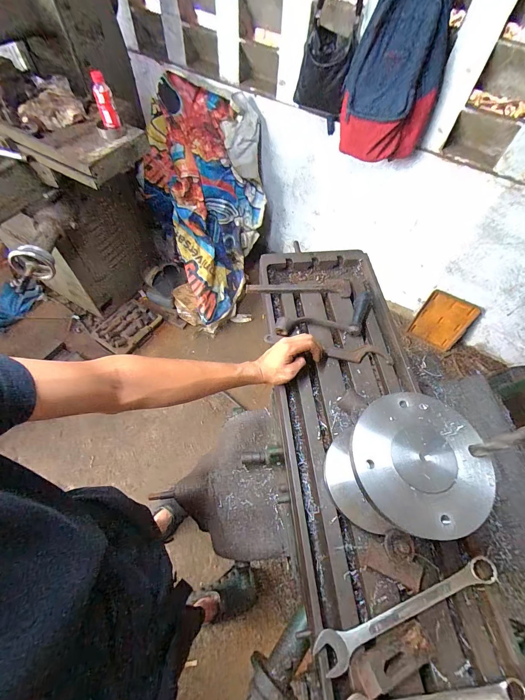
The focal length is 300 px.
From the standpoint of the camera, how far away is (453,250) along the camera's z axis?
1.38 metres

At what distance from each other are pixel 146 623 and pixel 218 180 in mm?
1562

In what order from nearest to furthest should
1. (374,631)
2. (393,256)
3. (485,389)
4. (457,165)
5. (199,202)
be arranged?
(374,631) → (485,389) → (457,165) → (199,202) → (393,256)

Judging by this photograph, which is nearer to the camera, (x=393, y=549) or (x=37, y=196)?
(x=393, y=549)

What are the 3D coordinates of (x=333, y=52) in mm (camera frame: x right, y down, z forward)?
(253, -1063, 1088)

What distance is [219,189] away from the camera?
1.45 metres

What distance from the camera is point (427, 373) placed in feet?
2.89

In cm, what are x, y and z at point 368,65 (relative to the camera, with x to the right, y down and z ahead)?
(34.1, -91.7, 98.2)

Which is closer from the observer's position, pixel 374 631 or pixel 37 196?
pixel 374 631

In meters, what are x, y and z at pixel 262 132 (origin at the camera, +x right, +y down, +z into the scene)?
(0.001, -0.978, 1.369)

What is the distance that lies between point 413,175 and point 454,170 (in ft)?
0.48

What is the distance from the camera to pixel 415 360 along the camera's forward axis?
88.9cm

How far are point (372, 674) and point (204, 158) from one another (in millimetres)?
1673

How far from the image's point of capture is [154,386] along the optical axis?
426 millimetres

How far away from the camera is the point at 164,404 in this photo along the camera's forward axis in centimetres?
45.0

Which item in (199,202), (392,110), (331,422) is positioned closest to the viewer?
(331,422)

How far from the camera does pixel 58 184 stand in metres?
1.08

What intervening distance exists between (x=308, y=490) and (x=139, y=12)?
1.83 meters

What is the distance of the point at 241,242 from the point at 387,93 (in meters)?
0.88

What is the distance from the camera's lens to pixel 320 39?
1134 millimetres

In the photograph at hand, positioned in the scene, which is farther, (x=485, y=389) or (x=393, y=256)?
(x=393, y=256)

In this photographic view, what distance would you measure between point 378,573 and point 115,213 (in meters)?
1.52

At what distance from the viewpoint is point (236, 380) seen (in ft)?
1.72
